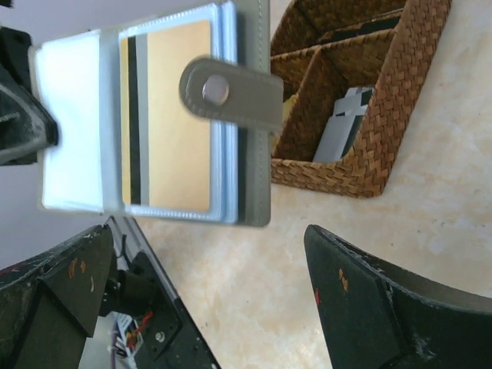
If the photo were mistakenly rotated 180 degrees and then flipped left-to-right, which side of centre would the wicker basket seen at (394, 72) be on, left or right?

right

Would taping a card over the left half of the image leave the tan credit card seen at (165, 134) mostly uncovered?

no

